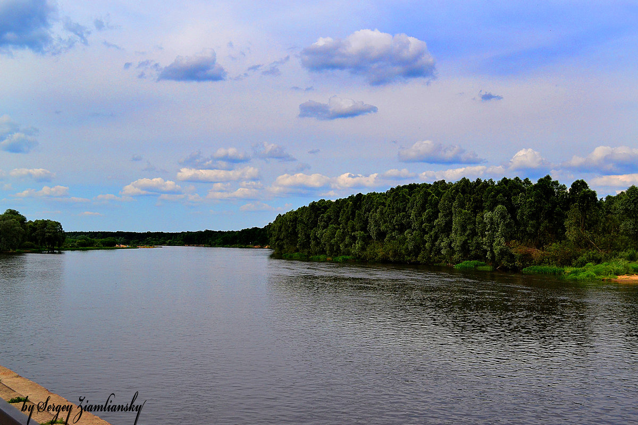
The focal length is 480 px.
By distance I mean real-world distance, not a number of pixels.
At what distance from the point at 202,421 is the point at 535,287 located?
186 feet

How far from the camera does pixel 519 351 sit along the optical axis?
28672 millimetres

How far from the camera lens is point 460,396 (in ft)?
68.1

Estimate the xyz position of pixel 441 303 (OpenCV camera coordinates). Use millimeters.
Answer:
(12263, 9110, 48688)

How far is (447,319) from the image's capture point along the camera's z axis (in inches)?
1558

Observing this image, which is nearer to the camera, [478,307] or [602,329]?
[602,329]

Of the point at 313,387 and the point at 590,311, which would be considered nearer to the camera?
the point at 313,387

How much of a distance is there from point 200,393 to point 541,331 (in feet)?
83.3

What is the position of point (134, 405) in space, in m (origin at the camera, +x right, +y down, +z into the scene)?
(-7.19, 7.52, 18.86)

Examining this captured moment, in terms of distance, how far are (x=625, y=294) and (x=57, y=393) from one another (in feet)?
192

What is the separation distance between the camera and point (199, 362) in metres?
25.4

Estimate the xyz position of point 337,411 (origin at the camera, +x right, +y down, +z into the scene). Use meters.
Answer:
(0.71, 7.72, 18.73)

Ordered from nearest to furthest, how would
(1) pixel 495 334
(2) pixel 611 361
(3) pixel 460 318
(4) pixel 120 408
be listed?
(4) pixel 120 408 < (2) pixel 611 361 < (1) pixel 495 334 < (3) pixel 460 318

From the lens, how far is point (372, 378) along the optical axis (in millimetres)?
23078

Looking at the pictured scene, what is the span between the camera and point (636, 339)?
31891 millimetres

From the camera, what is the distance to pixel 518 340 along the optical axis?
31.8 meters

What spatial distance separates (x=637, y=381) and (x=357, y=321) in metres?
19.2

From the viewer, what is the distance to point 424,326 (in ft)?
118

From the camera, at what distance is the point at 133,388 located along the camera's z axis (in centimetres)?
2094

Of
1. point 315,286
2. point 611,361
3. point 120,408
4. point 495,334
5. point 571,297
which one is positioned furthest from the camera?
point 315,286

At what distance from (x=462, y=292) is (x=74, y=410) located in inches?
1955

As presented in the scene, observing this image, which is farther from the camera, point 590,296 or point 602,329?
point 590,296

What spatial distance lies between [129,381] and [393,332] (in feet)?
59.8
